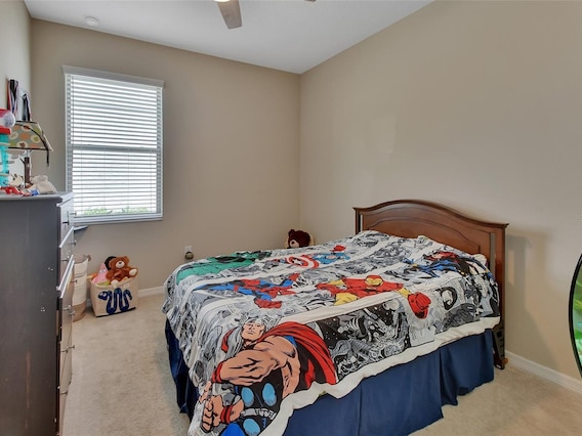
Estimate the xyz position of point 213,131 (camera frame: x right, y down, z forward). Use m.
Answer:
(-0.99, -1.10, 3.99)

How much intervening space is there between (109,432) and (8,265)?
3.46ft

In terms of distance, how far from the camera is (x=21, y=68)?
259cm

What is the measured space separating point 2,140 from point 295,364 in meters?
1.83

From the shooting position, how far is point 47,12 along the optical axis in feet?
9.51

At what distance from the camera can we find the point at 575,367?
203cm

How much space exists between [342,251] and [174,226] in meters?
2.12

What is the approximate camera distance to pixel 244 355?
1.25 m

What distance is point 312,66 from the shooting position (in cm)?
428

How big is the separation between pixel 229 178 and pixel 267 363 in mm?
3197

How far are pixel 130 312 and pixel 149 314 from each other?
220 millimetres

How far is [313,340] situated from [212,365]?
1.47ft

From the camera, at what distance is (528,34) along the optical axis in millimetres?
2212

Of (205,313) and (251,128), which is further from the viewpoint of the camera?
(251,128)

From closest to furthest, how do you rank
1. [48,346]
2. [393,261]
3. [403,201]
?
[48,346] → [393,261] → [403,201]

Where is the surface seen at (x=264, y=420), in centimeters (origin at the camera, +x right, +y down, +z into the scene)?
(-10, 75, 116)

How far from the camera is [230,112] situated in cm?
410

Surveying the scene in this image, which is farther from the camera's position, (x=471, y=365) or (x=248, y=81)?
(x=248, y=81)

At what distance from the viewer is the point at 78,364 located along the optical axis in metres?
2.28

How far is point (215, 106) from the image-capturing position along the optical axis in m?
3.99

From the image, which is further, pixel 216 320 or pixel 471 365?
pixel 471 365

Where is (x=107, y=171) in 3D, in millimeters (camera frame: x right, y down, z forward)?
(-2022, -512, 3429)

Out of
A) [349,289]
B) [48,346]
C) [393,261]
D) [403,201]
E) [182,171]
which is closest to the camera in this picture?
[48,346]
